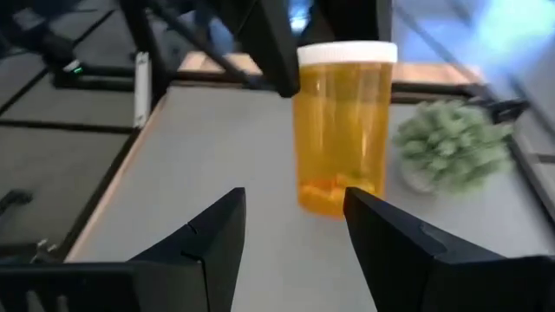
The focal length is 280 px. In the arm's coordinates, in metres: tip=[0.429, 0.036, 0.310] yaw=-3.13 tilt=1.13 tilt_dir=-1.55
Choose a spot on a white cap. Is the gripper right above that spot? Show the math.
White cap: at (349, 53)
Spot straight below the gripper: below the image
Offset right in the image ≈ 0.018 m
Offset up in the image ≈ 0.038 m
Image right, in the arm's axes = (cos(yaw), sin(yaw)) = (cos(-3.13), sin(-3.13)) = (-1.000, -0.012)
Image up, in the arm's axes = (-sin(yaw), cos(yaw)) = (0.012, -1.000)
Move = offset right · image right + offset up · image up = 0.018 · (-1.000, -0.012) + 0.038 · (0.012, -1.000) = (-0.018, -0.038) m
New position = tip + move = (0.429, 0.036) + (-0.018, -0.038) = (0.411, -0.002) m
Distance to move = √((-0.018)² + (-0.038)²) = 0.042 m
Lined up (within 0.02 m)? 0.042 ≥ 0.02, so no
